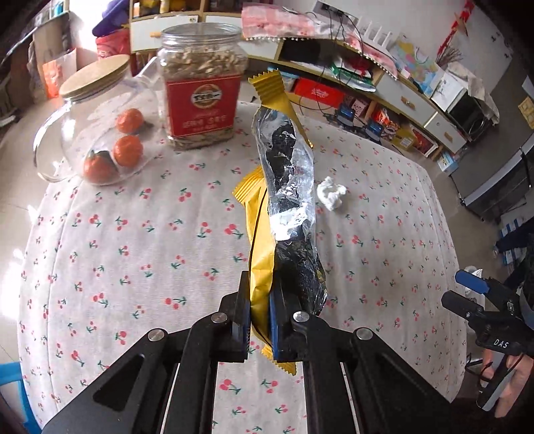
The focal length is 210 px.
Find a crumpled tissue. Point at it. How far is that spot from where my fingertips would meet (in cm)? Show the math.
Where the fingertips would meet: pixel (260, 278), depth ≈ 13.1 cm
Crumpled tissue: pixel (330, 193), depth ≈ 23.3 cm
Ahead = object depth - fingertip depth = 23.3 - 13.1 = 10.2 cm
Right of the fingertips ≈ 8.4 cm
Down from the fingertips ≈ -7.3 cm
Total distance = √(ahead² + right² + down²) = √(10.2² + 8.4² + (-7.3)²) = 15.1 cm
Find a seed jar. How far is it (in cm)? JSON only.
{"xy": [204, 83], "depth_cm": 15.9}
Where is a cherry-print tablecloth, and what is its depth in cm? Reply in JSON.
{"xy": [134, 254], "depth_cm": 16.5}
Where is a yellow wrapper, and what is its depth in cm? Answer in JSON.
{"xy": [284, 207], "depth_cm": 9.6}
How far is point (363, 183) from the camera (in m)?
0.280
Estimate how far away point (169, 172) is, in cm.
21.0
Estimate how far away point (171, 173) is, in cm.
21.0
